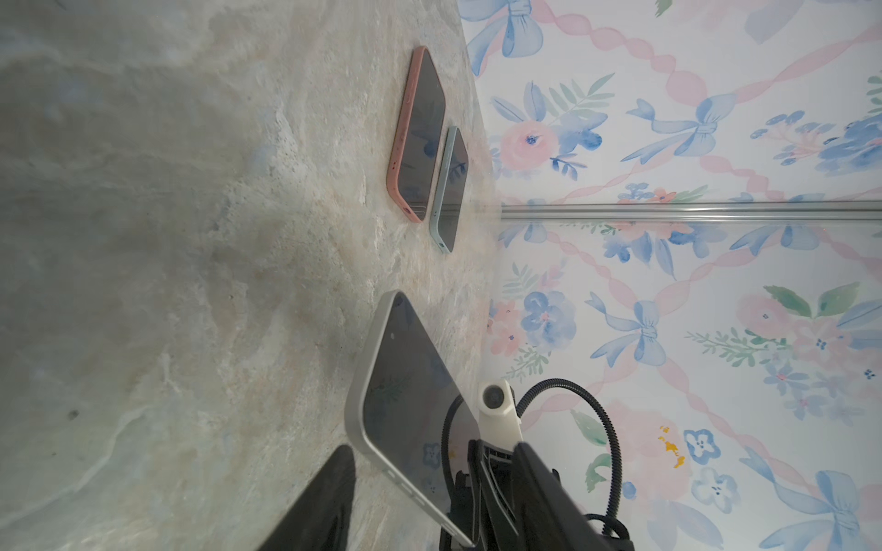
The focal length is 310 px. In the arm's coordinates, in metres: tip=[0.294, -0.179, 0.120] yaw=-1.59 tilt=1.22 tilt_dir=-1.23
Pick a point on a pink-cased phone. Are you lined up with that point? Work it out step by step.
Pink-cased phone: pixel (421, 52)
Where the gripper would land if lowered straight down: (349, 439)
Error right in the picture ≈ 0.213 m
Error up in the picture ≈ 0.229 m
Picture right, in the arm's axes = (cos(yaw), sin(yaw)) = (cos(-1.59), sin(-1.59)) = (-0.019, -1.000)
Picture up, in the arm's axes = (-sin(yaw), cos(yaw)) = (1.000, -0.019)
Move = error right × picture right + error up × picture up = 0.213 × (-0.019, -1.000) + 0.229 × (1.000, -0.019) = (0.225, -0.217) m
New position = tip + move = (0.294, -0.179) + (0.225, -0.217) = (0.519, -0.396) m
Length of the move = √(0.225² + (-0.217)²) = 0.313 m
Lined up (within 0.02 m)? 0.313 ≥ 0.02, so no
